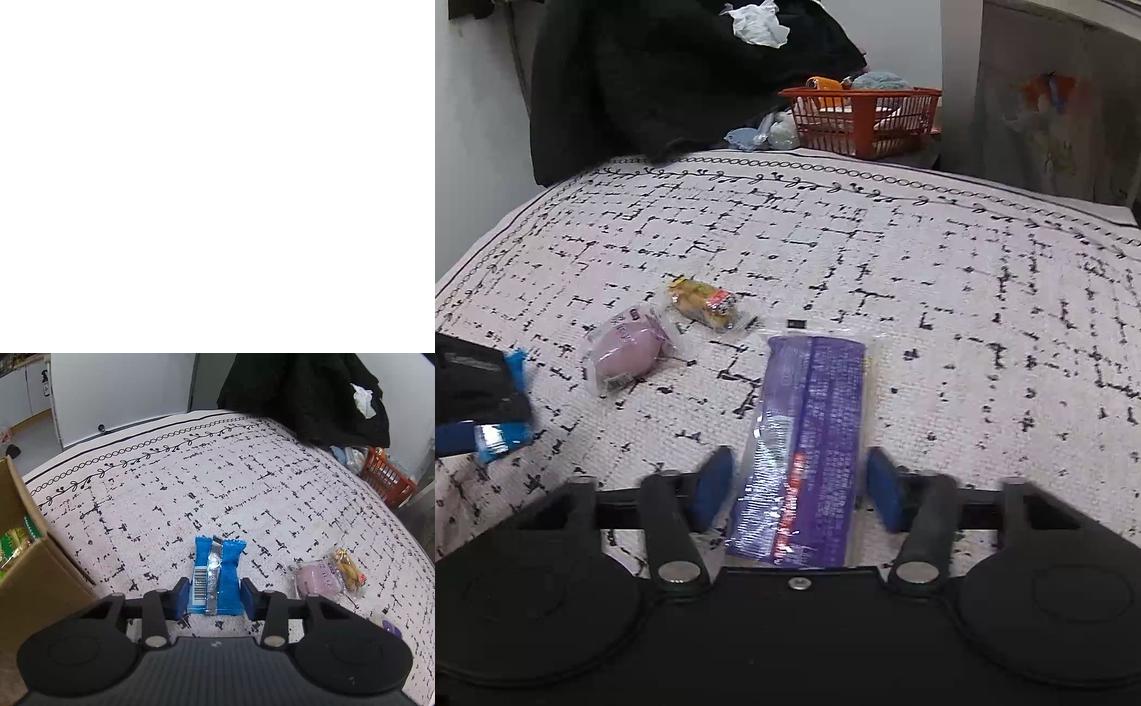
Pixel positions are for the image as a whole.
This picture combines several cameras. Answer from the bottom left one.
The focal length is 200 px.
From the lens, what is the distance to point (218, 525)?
8.21 inches

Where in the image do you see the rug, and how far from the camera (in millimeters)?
(163, 505), 215 millimeters

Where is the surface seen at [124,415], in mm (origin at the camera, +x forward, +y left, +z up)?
(1052, 594, 770)

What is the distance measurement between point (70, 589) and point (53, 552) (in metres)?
0.03

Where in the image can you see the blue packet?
(217,575)

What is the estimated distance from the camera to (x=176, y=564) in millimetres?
176

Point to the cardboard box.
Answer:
[32, 565]

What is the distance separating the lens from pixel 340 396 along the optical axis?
313 mm

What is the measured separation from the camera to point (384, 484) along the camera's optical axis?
31.4cm

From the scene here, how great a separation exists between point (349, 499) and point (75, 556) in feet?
1.25

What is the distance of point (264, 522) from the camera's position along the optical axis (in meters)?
0.22

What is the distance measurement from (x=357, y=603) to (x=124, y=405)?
141.9cm

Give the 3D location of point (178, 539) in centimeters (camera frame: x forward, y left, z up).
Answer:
(19.2, 3.5, -0.6)

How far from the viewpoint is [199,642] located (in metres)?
0.06

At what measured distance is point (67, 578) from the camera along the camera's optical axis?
3.53 inches

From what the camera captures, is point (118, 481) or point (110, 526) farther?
point (118, 481)

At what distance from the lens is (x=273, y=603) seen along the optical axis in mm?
89

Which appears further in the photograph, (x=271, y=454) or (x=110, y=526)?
(x=271, y=454)

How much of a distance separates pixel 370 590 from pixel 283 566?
0.12 meters

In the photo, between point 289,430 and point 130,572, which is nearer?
point 130,572
